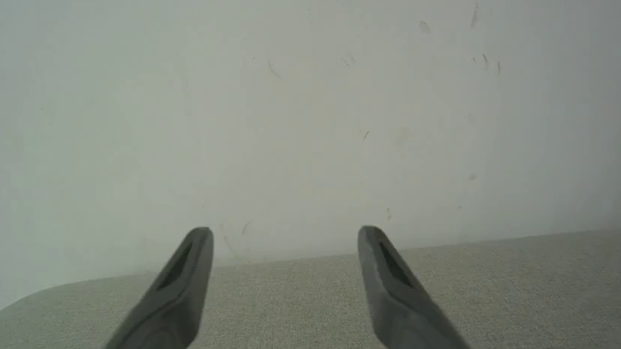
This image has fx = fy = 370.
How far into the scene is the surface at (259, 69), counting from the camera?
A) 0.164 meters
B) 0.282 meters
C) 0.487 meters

C) 0.487 meters

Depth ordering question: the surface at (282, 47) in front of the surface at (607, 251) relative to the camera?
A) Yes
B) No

B) No

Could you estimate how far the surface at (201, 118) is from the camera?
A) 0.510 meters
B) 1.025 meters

A) 0.510 meters

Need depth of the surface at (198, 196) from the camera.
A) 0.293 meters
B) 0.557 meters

B) 0.557 meters

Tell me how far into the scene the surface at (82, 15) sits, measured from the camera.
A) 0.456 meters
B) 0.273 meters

A) 0.456 meters

